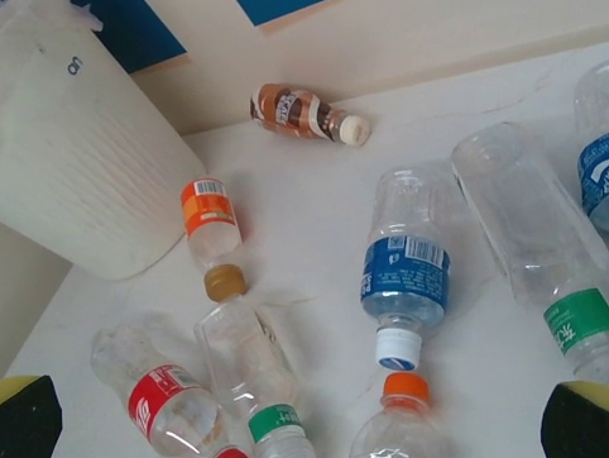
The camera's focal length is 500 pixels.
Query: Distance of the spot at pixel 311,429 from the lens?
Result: 38.4 cm
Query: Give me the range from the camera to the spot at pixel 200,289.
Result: 55.7 cm
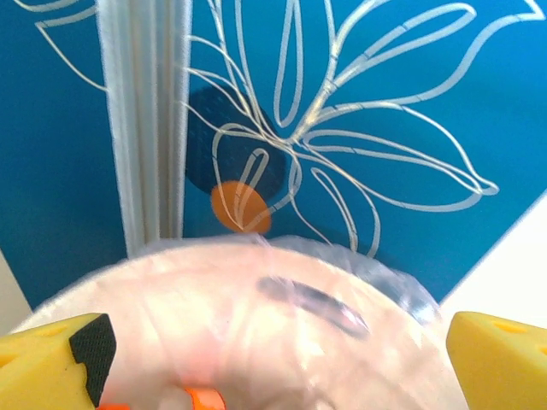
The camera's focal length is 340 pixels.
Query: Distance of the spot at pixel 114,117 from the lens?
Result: 24.6 cm
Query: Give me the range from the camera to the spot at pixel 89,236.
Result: 28.0 cm
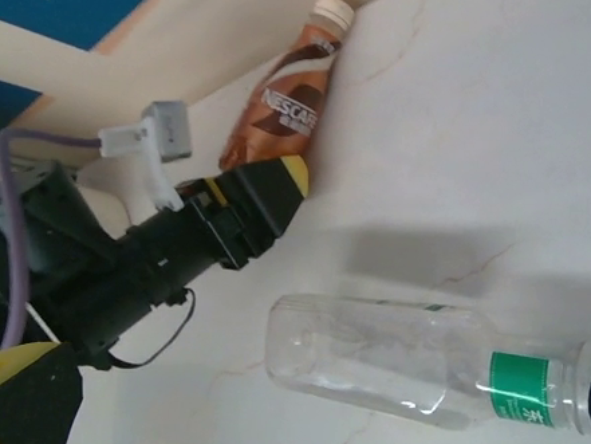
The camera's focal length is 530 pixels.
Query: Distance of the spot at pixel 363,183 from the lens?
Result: 39.4 cm
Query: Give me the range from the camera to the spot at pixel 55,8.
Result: 44.5 cm
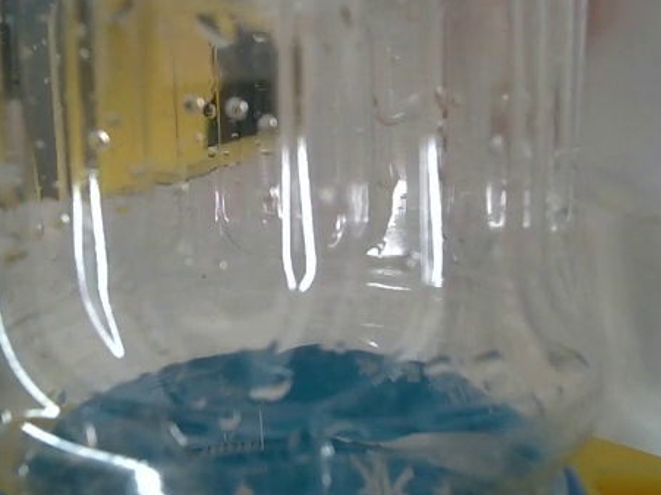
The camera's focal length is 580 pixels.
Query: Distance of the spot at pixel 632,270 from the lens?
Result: 26.3 cm
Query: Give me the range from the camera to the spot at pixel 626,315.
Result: 25.6 cm
